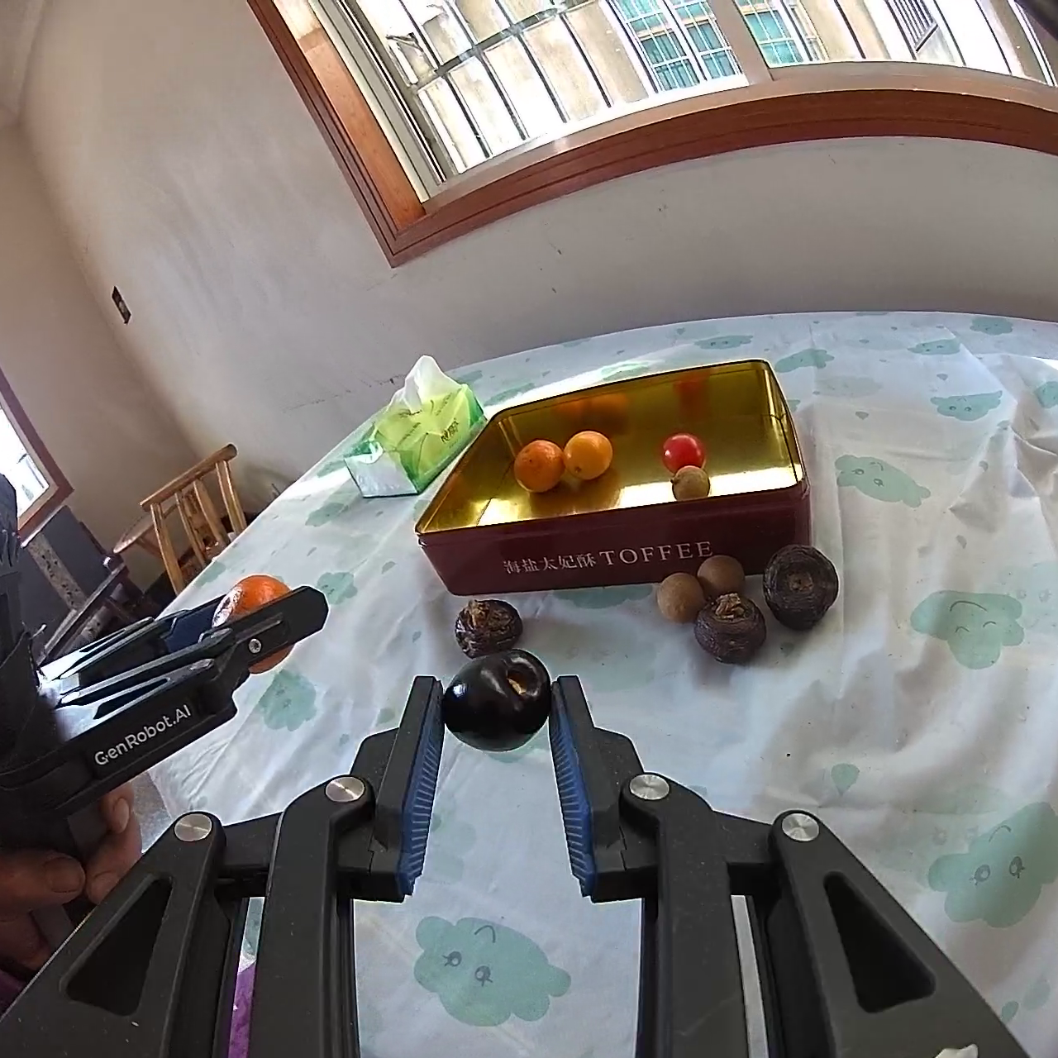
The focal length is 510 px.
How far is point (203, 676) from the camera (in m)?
0.126
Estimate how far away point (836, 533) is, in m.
0.235
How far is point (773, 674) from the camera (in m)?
0.196
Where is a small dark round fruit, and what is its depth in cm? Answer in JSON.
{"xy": [497, 699], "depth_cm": 11.1}
